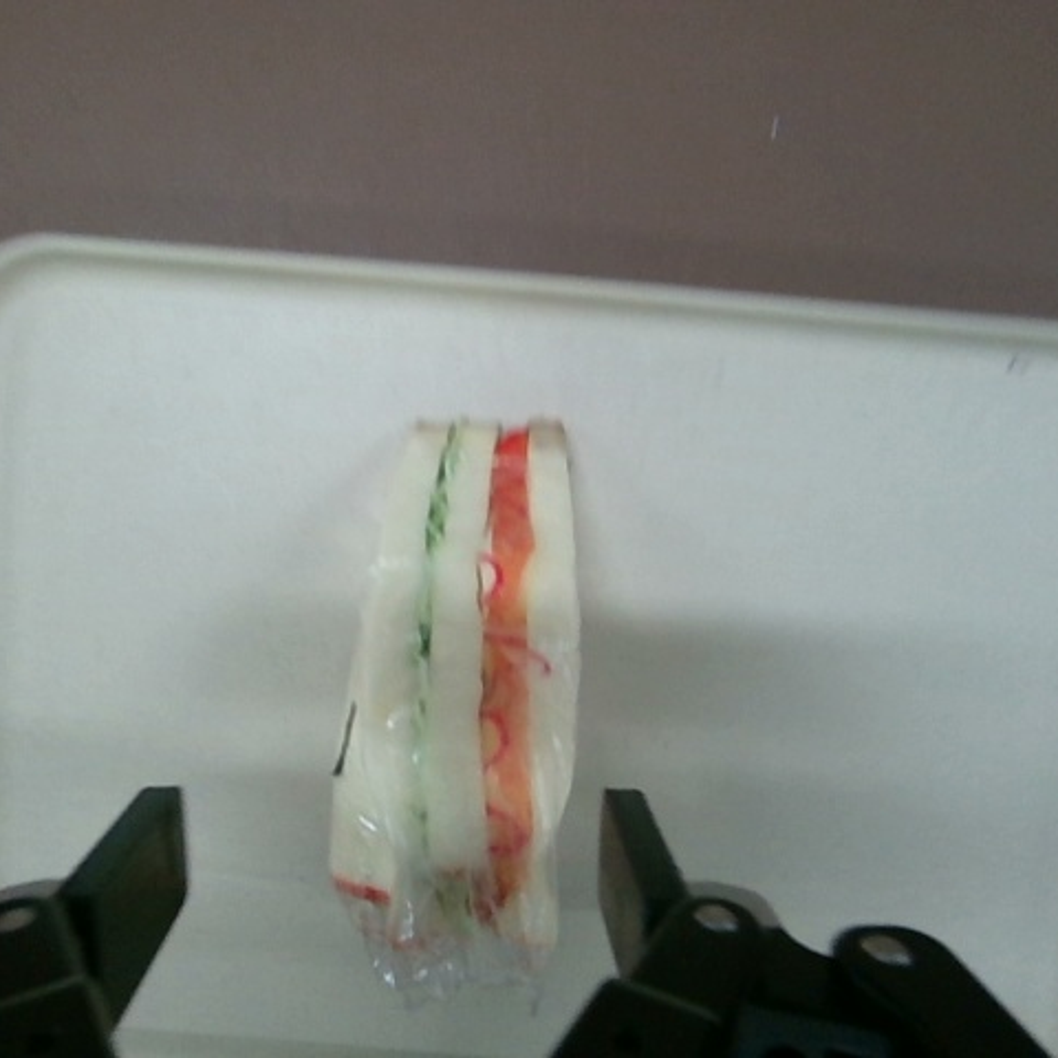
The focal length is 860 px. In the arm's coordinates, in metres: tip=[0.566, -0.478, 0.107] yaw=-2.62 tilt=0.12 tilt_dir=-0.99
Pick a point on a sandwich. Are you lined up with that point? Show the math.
Sandwich: pixel (463, 706)
Going straight down, the gripper lands at: (408, 769)
Error right in the picture ≈ 0.012 m
Error up in the picture ≈ 0.014 m
Picture right, in the arm's axes = (cos(yaw), sin(yaw)) = (cos(-2.62), sin(-2.62)) = (-0.867, -0.498)
Picture up, in the arm's axes = (-sin(yaw), cos(yaw)) = (0.498, -0.867)
Move = error right · picture right + error up · picture up = 0.012 · (-0.867, -0.498) + 0.014 · (0.498, -0.867) = (-0.003, -0.018) m
New position = tip + move = (0.566, -0.478) + (-0.003, -0.018) = (0.563, -0.496) m
Length of the move = √((-0.003)² + (-0.018)²) = 0.018 m
Lined up (within 0.02 m)? 0.018 < 0.02, so yes
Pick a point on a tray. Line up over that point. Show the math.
Tray: pixel (854, 571)
Going straight down, the gripper lands at: (408, 769)
Error right in the picture ≈ 0.131 m
Error up in the picture ≈ 0.037 m
Picture right, in the arm's axes = (cos(yaw), sin(yaw)) = (cos(-2.62), sin(-2.62)) = (-0.867, -0.498)
Picture up, in the arm's axes = (-sin(yaw), cos(yaw)) = (0.498, -0.867)
Move = error right · picture right + error up · picture up = 0.131 · (-0.867, -0.498) + 0.037 · (0.498, -0.867) = (-0.095, -0.097) m
New position = tip + move = (0.566, -0.478) + (-0.095, -0.097) = (0.471, -0.575) m
Length of the move = √((-0.095)² + (-0.097)²) = 0.136 m
Lined up to begin with (within 0.02 m)? 0.136 ≥ 0.02, so no
